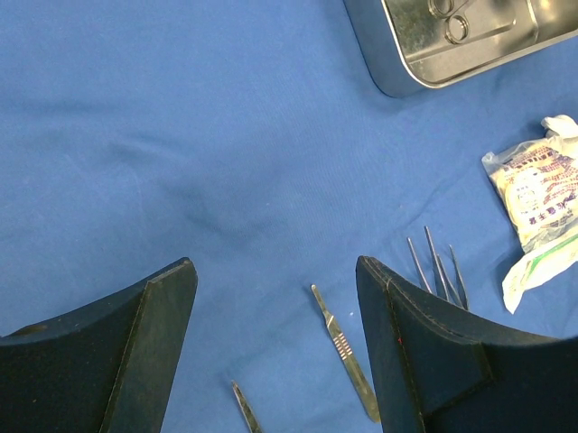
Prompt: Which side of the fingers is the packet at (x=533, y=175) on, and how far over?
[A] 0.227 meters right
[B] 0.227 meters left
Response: [A]

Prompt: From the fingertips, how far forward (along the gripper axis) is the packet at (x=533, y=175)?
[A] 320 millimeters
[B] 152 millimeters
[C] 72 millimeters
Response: [B]

